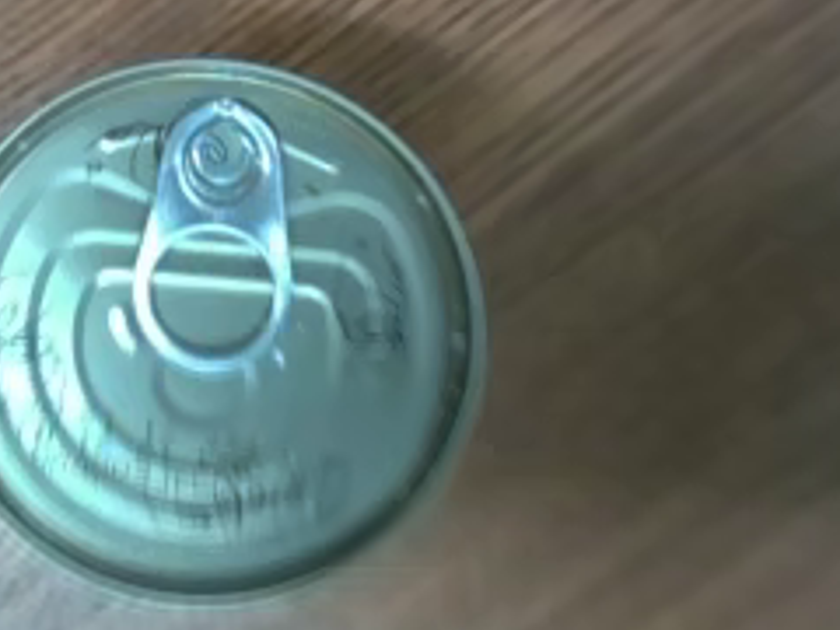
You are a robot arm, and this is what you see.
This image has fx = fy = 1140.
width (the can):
7.5 cm.
